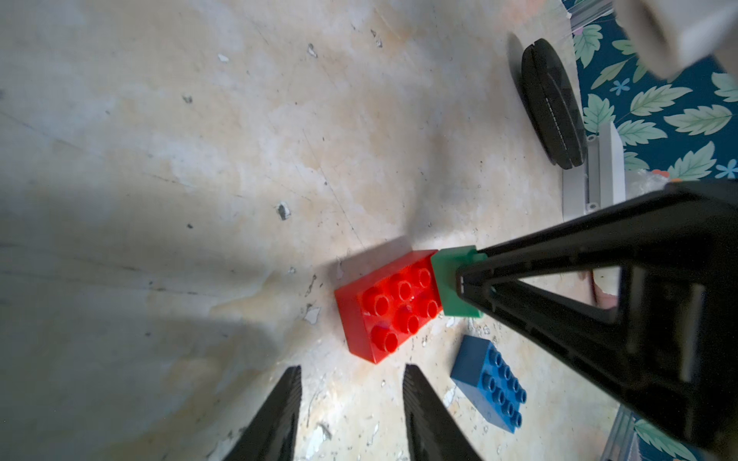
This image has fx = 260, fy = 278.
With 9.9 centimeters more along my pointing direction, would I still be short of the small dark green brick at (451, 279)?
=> No.
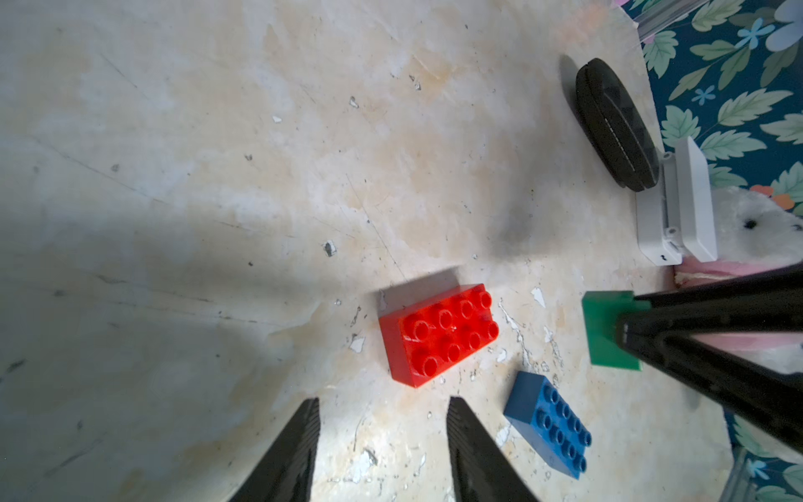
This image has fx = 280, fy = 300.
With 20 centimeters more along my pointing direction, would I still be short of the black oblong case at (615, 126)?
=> Yes.
